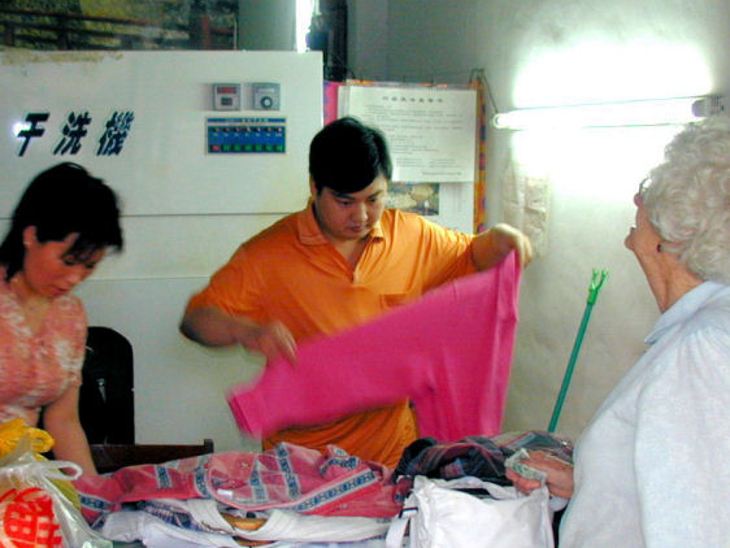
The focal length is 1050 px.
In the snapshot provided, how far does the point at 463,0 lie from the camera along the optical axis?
15.7 ft

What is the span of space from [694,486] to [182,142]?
10.3 ft

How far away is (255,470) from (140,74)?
2458mm

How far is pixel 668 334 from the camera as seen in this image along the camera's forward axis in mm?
1537

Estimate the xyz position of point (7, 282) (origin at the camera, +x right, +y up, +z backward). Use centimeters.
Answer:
(-85, -2, -244)

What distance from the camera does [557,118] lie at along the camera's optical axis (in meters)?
3.55

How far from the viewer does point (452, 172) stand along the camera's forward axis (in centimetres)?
444

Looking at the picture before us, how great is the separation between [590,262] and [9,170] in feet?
7.37

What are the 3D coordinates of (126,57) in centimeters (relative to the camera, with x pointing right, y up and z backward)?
(-95, 87, -416)

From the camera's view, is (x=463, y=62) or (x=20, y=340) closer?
(x=20, y=340)

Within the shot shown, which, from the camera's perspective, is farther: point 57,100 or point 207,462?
point 57,100

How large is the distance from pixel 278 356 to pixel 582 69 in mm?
1725

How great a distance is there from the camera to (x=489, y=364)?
2.63 m

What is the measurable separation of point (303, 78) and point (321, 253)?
1.44m

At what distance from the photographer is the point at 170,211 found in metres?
4.23

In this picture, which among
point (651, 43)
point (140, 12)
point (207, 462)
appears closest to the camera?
point (207, 462)

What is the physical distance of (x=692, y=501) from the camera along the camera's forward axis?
1402 millimetres

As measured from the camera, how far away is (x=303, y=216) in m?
3.09

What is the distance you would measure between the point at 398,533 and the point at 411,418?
1.05 meters

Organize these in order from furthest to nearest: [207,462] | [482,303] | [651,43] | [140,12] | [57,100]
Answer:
[140,12] > [57,100] > [651,43] > [482,303] > [207,462]

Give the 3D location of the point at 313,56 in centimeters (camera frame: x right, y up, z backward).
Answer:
(-21, 88, -427)

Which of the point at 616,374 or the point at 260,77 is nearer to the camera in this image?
the point at 616,374

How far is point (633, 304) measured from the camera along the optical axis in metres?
3.30
